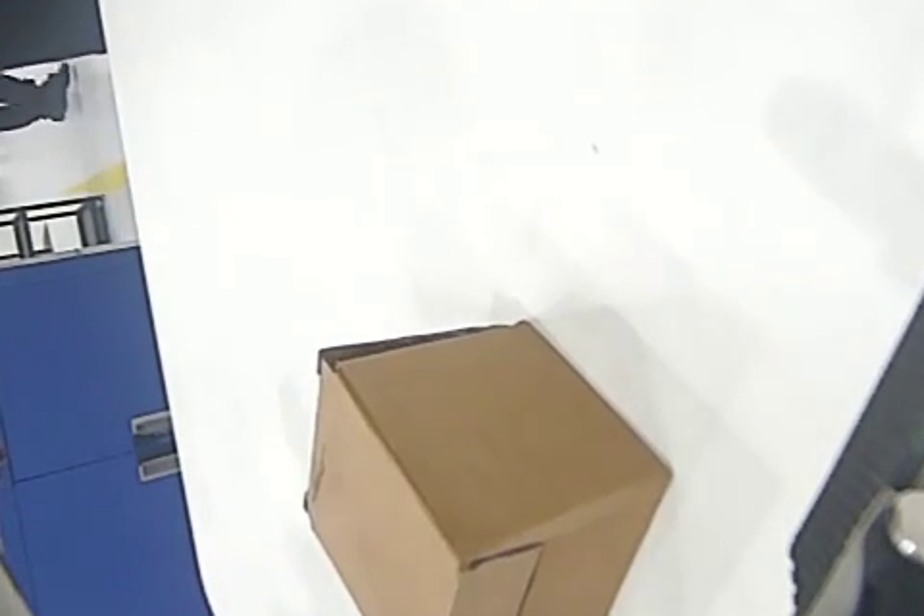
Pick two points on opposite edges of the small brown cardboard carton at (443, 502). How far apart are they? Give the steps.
Physical size ~ 10.4 cm
Edges: (335, 564), (609, 407)
Size in the image = sqrt((609 - 335)**2 + (564 - 407)**2) = 316 px
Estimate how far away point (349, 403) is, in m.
0.284
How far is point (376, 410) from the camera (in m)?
0.281
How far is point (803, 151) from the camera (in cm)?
22.8
